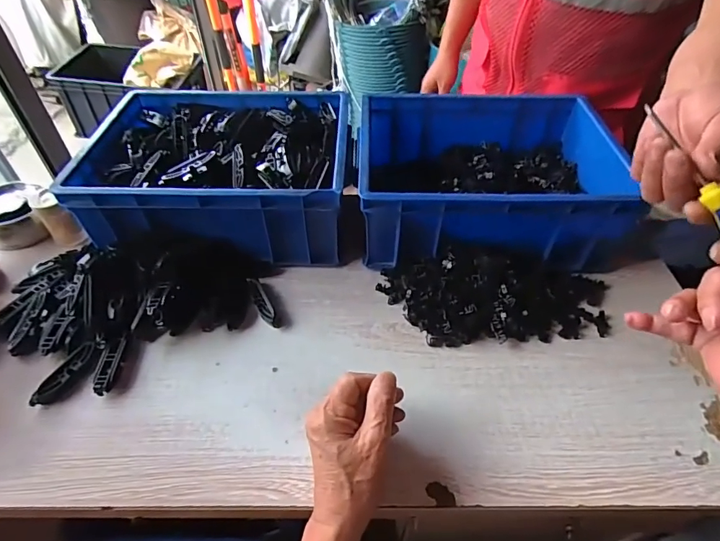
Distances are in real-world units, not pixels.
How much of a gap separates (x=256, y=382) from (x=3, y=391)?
0.927 ft

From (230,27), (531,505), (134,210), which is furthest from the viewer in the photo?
(230,27)

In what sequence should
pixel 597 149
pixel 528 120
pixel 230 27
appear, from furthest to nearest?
pixel 230 27
pixel 528 120
pixel 597 149

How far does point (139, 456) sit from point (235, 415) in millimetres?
94

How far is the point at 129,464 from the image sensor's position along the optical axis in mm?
413

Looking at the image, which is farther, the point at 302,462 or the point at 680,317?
the point at 302,462

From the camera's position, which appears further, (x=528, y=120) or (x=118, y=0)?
(x=118, y=0)

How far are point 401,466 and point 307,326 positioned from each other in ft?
0.634

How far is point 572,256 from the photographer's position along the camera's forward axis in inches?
22.04

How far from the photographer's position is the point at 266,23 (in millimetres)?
1659

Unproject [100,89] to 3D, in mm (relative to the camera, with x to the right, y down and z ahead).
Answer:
(-1219, -850, 2033)

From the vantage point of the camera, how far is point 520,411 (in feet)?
1.468

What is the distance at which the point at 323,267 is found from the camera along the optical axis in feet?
1.932

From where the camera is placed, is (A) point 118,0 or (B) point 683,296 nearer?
(B) point 683,296

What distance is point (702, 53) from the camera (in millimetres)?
406

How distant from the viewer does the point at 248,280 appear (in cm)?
55.2

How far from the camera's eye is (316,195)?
50.0 cm

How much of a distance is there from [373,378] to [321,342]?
0.432 feet

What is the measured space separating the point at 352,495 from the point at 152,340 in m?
0.302

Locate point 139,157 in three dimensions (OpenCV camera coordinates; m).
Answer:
(-0.290, -0.148, 0.569)

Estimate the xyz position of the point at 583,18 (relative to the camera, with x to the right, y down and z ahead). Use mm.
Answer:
(322, -362, 623)

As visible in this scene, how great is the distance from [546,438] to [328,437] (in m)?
0.225

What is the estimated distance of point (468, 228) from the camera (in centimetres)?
52.1
